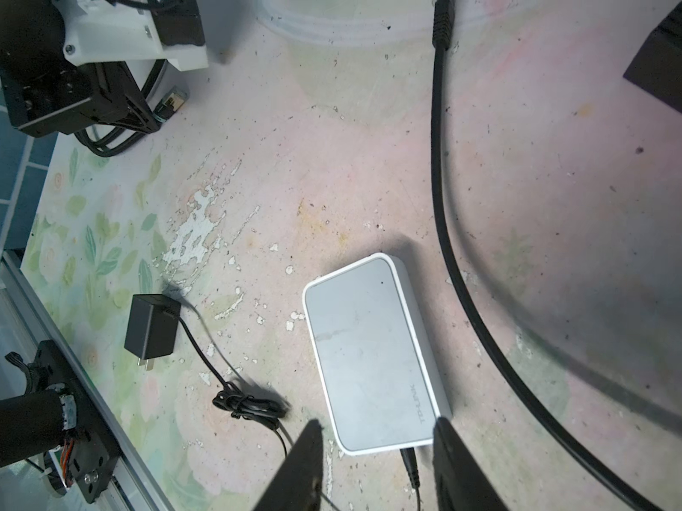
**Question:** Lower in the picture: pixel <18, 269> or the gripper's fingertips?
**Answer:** In the picture, the gripper's fingertips appear lower than pixel <18, 269>.

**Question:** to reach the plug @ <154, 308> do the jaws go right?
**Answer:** no

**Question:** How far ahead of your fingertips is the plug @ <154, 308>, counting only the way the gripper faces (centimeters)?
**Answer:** 15.6 centimeters in the pointing direction.

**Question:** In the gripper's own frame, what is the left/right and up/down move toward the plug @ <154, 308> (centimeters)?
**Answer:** The gripper should go 19.4 centimeters left and 6.0 centimeters down.

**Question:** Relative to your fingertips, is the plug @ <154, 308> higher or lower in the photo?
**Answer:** In the photo, the plug @ <154, 308> appears higher than the fingertips.

